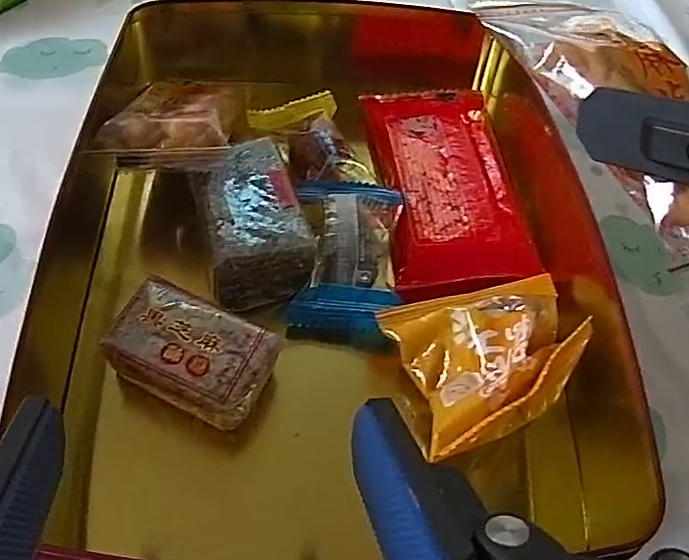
1. How far back from the lens is point [562, 59]?
15.9 cm
2. Judging from the image, how far is point [561, 264] from point [53, 1]?
33.7 cm
3. how far away is point [519, 262] from the camera in this shot
23.3 cm
4. Give the 3D distance separating point [397, 259] and point [502, 338].
6.1 cm
5. So how far away from us is point [397, 259] in this picture?
23.4 cm
6. Say the depth of point [502, 338].
18.7 cm
